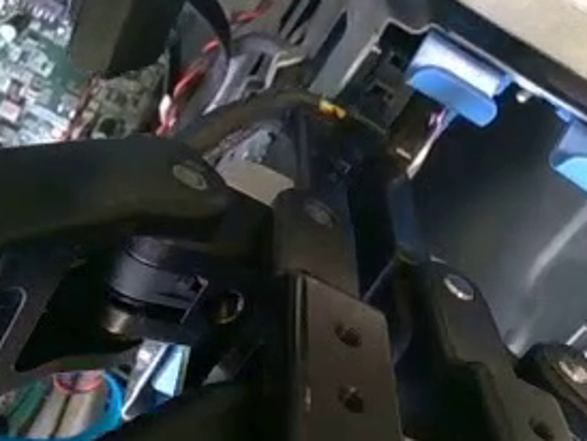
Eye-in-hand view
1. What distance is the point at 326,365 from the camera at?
approximately 88 mm
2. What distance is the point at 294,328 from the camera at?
approximately 91 mm
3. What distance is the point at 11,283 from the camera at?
approximately 90 mm
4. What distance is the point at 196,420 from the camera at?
approximately 84 mm
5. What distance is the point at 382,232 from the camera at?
approximately 137 mm
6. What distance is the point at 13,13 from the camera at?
approximately 285 mm
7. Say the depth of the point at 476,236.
approximately 231 mm
